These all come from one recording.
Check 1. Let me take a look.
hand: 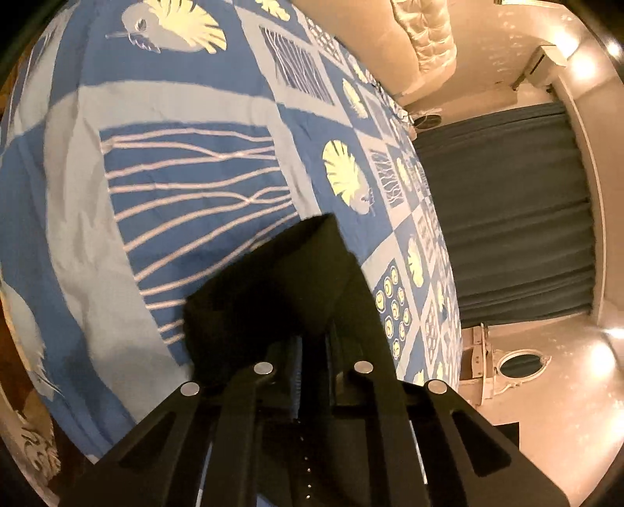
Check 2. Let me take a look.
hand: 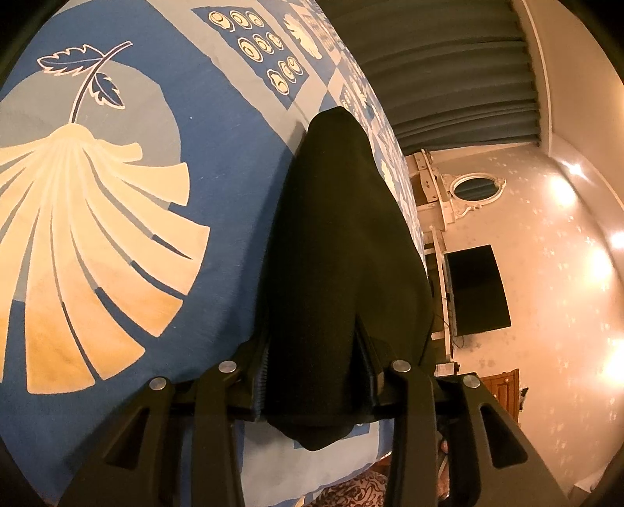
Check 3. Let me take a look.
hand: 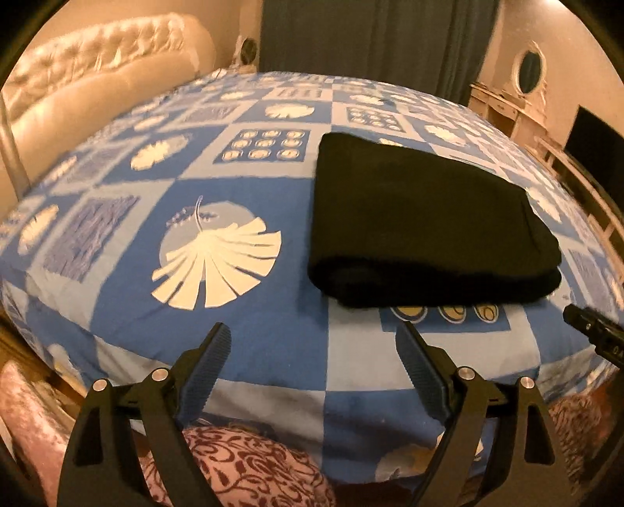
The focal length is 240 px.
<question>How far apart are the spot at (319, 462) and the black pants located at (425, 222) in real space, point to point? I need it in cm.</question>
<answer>19.4cm</answer>
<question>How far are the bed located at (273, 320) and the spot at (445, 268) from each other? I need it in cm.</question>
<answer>13.0cm</answer>
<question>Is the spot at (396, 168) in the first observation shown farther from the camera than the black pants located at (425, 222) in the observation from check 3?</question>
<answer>Yes</answer>
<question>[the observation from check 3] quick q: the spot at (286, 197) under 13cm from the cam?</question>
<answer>No</answer>
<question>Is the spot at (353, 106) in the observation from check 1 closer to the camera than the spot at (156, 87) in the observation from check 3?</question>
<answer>Yes</answer>
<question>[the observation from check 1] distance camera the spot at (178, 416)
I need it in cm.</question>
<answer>5.0cm</answer>
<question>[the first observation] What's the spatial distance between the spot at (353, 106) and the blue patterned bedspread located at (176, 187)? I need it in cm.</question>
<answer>51.1cm</answer>
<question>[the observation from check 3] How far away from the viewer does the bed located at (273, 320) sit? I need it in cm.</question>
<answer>16.8cm</answer>
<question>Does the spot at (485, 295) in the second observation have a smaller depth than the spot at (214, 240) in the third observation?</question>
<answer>No</answer>
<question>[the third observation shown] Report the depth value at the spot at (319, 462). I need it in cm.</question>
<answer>10.7cm</answer>
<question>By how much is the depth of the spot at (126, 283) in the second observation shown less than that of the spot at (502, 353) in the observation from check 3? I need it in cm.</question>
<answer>8.5cm</answer>
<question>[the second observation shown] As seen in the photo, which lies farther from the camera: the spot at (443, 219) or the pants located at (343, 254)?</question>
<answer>The spot at (443, 219)</answer>
